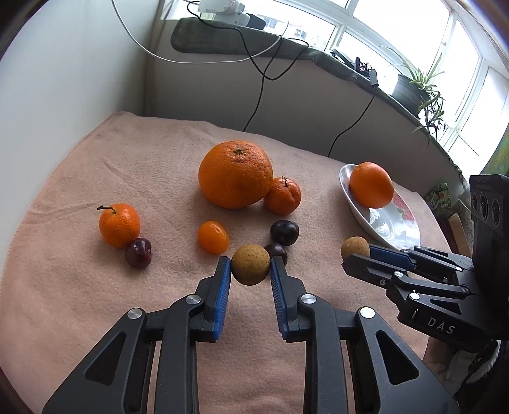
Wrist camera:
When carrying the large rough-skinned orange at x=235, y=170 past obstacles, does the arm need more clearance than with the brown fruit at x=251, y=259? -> Yes
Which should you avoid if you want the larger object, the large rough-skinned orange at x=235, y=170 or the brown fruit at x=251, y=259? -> The brown fruit
